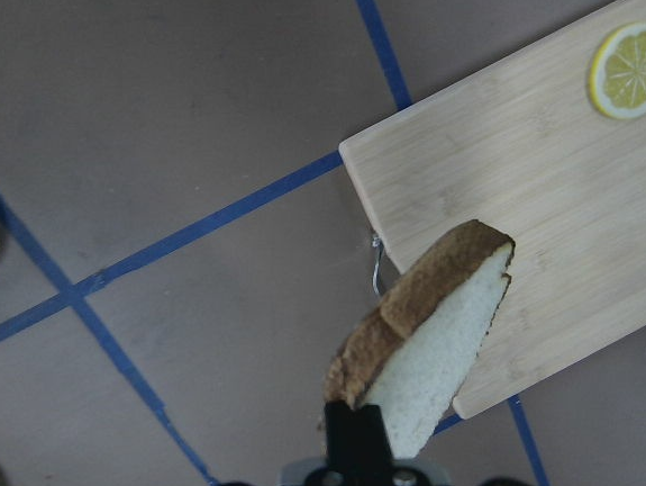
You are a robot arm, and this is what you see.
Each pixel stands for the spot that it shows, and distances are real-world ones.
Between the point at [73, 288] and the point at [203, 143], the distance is 5 inches.
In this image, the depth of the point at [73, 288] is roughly 13 inches.
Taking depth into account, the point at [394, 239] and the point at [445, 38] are 5 inches apart.
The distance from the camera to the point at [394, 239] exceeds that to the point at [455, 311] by 7 inches.
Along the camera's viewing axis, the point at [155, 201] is 12 inches out.
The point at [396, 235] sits 13 inches from the camera.
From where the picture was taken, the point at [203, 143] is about 12 inches away.
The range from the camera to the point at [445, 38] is 12 inches.
